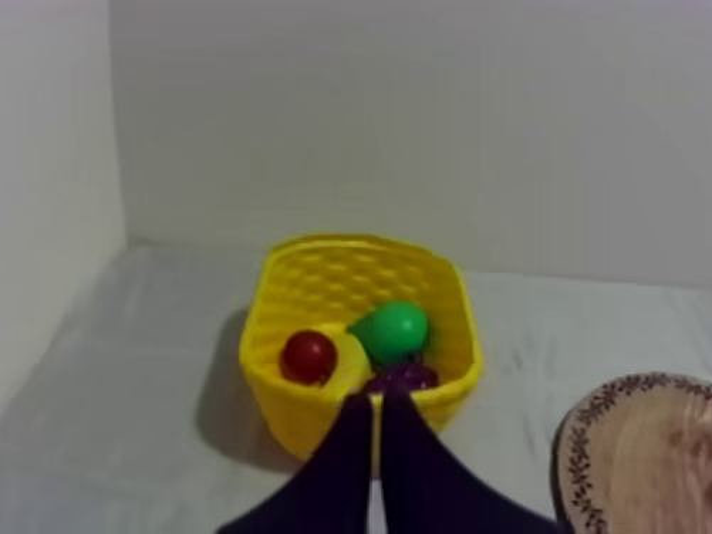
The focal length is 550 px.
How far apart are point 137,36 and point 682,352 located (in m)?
0.777

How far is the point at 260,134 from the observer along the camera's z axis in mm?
653

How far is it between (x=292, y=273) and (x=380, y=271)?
0.300ft

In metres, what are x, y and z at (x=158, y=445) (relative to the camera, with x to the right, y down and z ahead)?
(-0.170, 0.153, 0.434)

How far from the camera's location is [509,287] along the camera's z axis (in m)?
0.690

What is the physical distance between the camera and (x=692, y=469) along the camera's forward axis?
0.421 metres

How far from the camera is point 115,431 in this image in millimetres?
441

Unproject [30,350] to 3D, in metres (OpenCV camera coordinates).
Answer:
(-0.335, 0.085, 0.489)

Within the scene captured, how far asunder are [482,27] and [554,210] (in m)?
0.253

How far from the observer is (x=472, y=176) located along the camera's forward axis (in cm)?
66.6

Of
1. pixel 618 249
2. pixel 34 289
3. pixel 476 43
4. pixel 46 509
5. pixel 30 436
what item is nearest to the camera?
pixel 46 509

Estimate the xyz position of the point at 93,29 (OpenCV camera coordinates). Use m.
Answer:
(-0.310, -0.281, 0.550)

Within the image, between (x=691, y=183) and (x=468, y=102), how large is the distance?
33.7 cm

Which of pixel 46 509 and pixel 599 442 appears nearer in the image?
pixel 46 509

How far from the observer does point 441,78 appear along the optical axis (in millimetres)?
611

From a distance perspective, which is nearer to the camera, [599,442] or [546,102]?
[599,442]

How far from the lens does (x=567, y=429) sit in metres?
0.466

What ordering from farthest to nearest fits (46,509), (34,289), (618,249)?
(618,249) > (34,289) > (46,509)

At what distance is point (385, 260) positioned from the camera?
1.844ft

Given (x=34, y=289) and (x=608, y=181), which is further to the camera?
(x=608, y=181)

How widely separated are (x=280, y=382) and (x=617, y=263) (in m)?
0.546

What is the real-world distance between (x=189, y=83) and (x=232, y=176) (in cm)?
13.2

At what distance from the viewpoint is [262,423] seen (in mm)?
468
